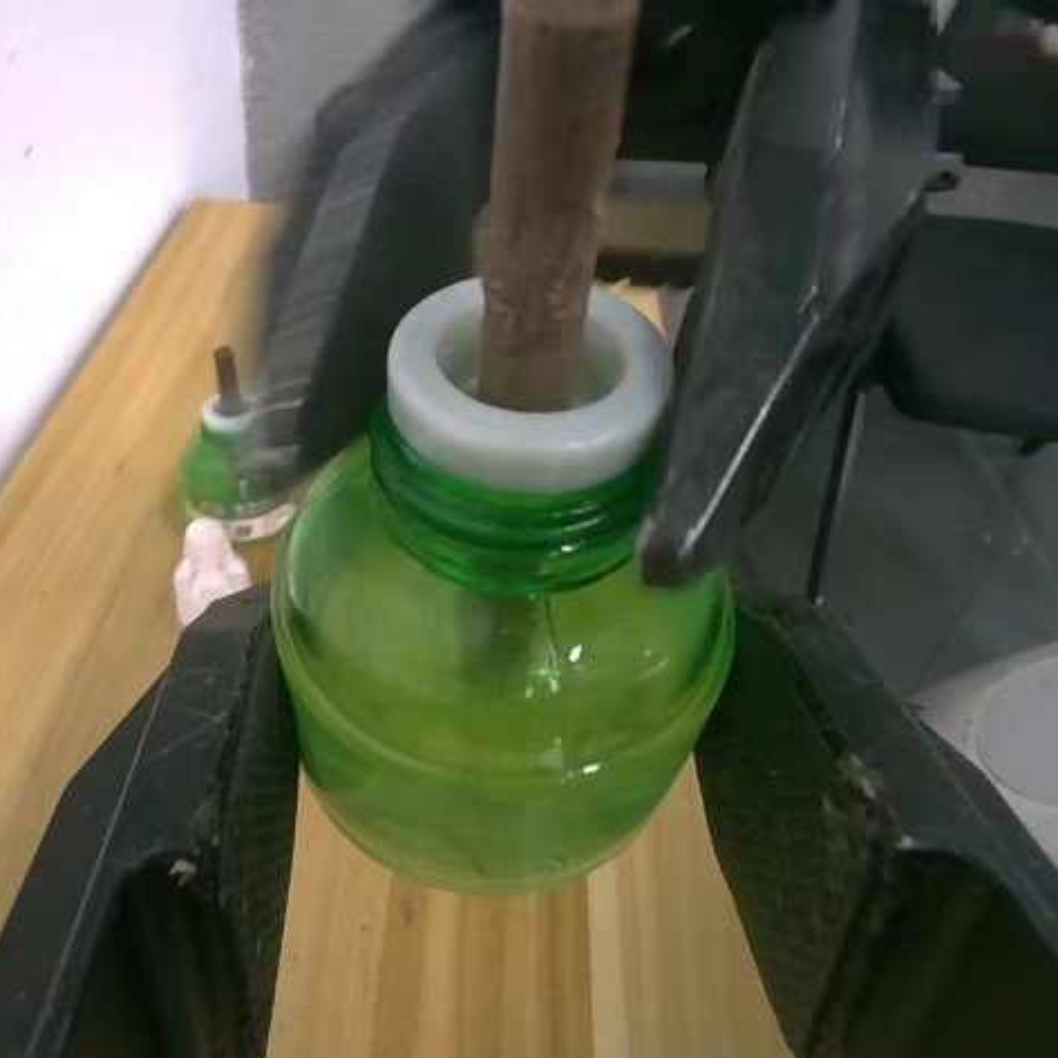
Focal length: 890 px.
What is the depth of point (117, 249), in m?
0.474
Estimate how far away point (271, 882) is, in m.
0.073
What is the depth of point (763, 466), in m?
0.067
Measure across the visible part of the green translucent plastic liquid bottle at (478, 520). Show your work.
Physical span ≈ 5.3 cm
Endpoints: (423, 300), (568, 880)
Apparent span = √((568 - 423)² + (880 - 300)²) = 598 px
